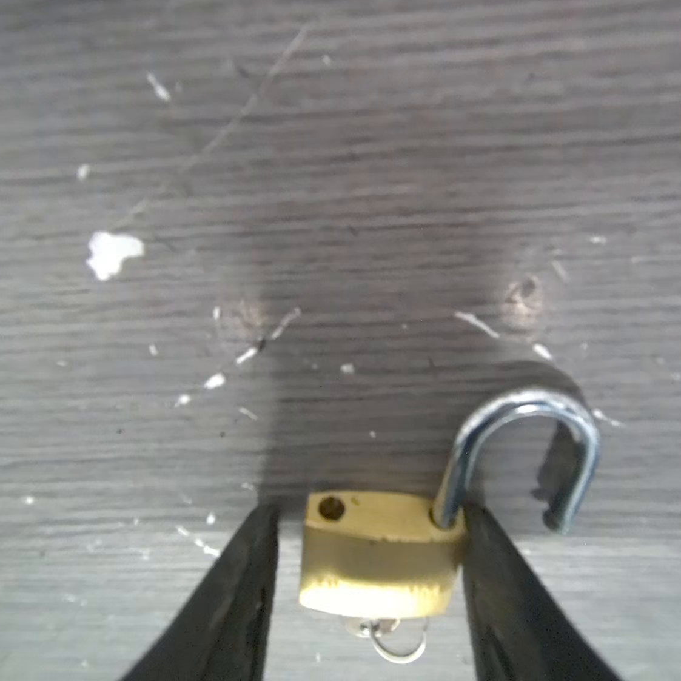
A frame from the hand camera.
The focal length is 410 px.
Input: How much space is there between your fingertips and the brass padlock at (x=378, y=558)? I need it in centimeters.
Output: 1.0 cm in a straight line.
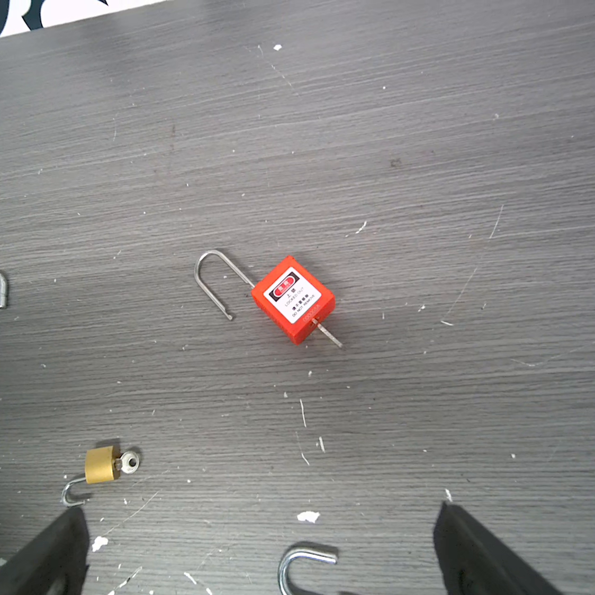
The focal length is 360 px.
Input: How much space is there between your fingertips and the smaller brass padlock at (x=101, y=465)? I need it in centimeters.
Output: 18.4 cm in a straight line.
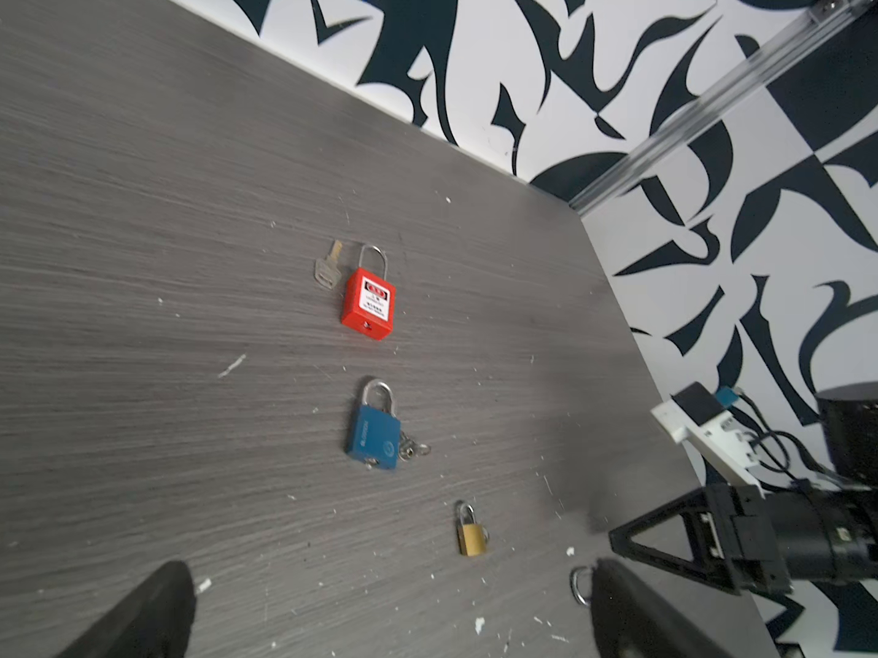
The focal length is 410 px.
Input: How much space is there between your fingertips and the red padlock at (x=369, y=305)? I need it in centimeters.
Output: 25.5 cm in a straight line.
